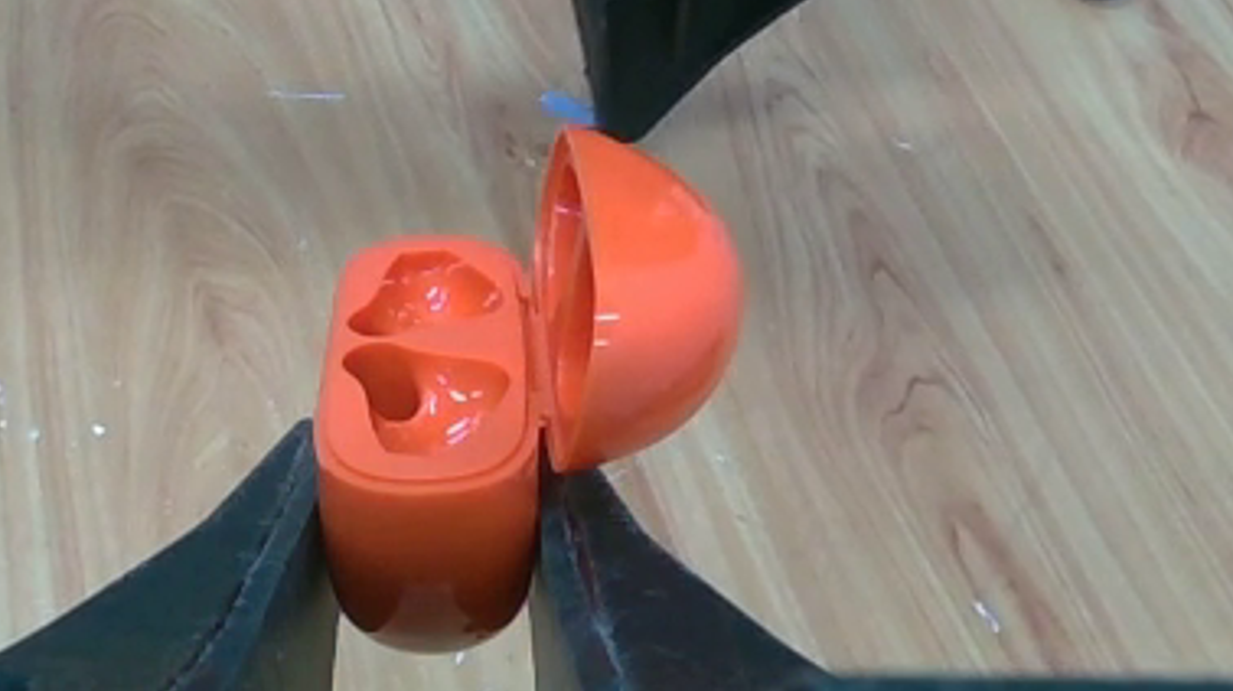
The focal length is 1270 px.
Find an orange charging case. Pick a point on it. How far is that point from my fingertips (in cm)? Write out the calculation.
Where the fingertips would meet: at (437, 458), depth ≈ 14.9 cm
Orange charging case: at (471, 363), depth ≈ 12.2 cm
Ahead = object depth - fingertip depth = 12.2 - 14.9 = -2.7 cm
Right of the fingertips ≈ 0.4 cm
Down from the fingertips ≈ -1.3 cm
Distance = sqrt(ahead^2 + right^2 + down^2) = sqrt((-2.7)^2 + 0.4^2 + (-1.3)^2) = 3.0 cm
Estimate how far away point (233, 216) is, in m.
0.34
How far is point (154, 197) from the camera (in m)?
0.34
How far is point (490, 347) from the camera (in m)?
0.12
